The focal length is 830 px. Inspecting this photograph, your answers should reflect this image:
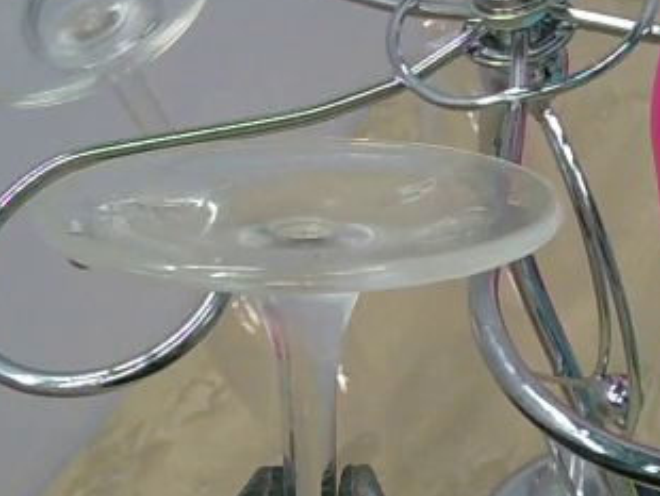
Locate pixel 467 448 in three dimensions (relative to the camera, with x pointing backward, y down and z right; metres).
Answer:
(-0.472, 0.117, 0.080)

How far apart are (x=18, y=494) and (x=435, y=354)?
29.2 centimetres

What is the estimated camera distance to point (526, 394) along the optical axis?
0.303 feet

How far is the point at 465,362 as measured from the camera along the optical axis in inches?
20.28

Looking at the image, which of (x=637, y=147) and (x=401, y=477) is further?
(x=637, y=147)

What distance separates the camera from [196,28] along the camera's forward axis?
1.891ft

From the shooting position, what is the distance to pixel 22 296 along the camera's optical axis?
51.9 centimetres

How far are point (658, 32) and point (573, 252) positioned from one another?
39.6 centimetres

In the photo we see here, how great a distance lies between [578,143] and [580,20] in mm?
464

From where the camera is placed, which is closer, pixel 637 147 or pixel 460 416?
pixel 460 416

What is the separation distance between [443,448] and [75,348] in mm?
255

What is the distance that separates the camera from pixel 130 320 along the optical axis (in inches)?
23.07

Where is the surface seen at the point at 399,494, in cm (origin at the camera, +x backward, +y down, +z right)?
(-46.6, 14.3, 4.0)

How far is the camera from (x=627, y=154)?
0.597 m

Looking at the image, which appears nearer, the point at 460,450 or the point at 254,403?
the point at 460,450

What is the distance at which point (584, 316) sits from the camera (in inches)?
20.06

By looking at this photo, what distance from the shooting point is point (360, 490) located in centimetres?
12.7

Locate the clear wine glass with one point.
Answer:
(303,220)
